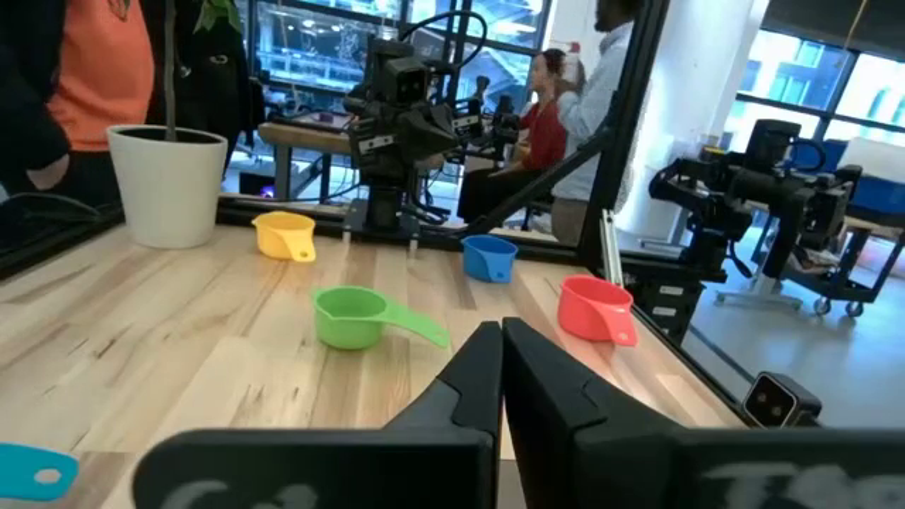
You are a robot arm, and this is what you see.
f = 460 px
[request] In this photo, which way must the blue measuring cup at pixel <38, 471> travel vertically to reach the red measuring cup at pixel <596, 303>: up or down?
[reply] up
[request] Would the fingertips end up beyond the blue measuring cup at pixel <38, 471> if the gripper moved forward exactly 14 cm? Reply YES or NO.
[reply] YES
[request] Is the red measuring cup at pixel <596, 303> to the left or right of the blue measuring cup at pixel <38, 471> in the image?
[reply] right
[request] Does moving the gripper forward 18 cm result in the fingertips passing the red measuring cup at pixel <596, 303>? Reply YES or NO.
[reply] NO
